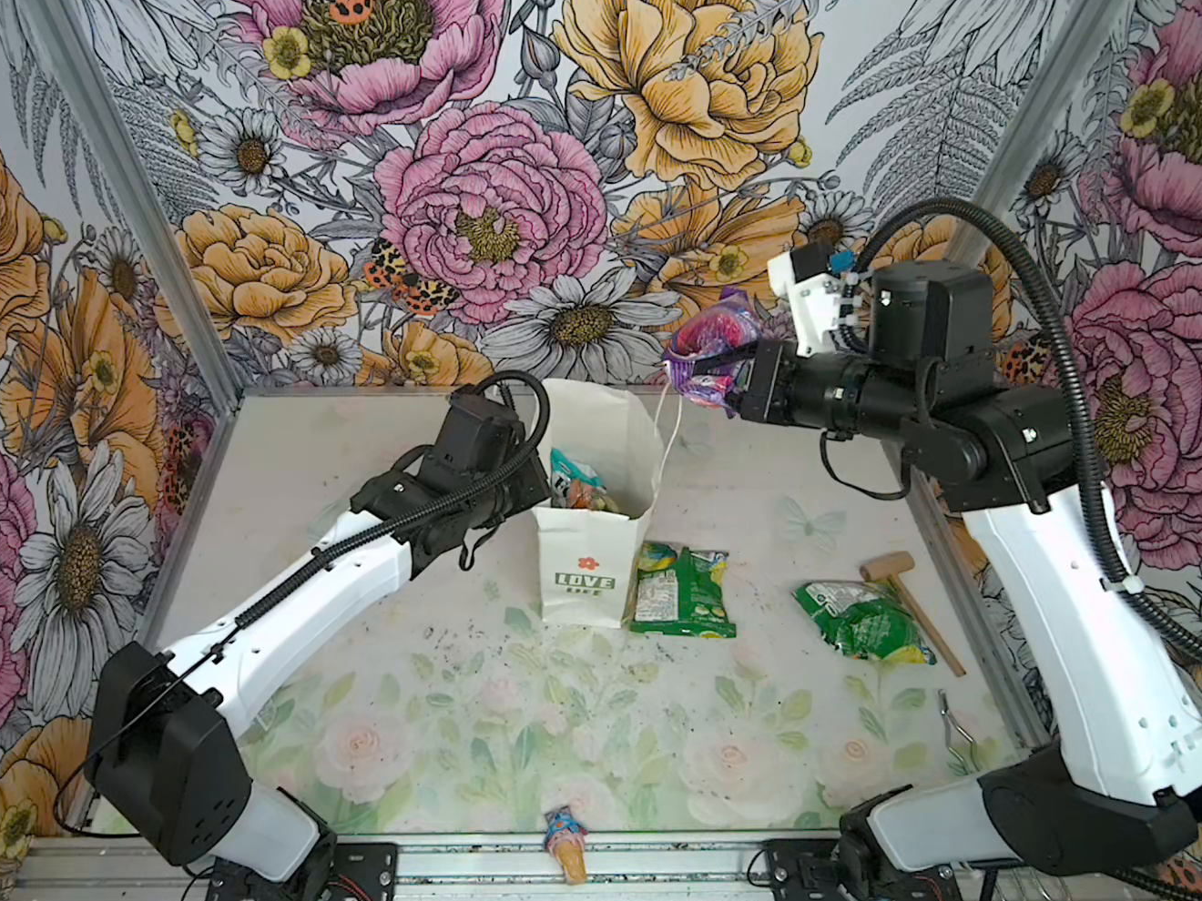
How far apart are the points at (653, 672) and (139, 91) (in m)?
0.996
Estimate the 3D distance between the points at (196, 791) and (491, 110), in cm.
83.0
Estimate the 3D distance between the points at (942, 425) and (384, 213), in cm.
81.5
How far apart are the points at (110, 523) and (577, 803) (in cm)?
70.8
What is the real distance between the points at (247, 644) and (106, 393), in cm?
63.9
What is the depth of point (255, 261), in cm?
107.0
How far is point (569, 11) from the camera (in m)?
0.824
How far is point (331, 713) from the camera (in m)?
0.879
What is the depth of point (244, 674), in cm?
44.5
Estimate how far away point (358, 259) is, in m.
1.070
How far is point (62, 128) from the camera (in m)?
0.837
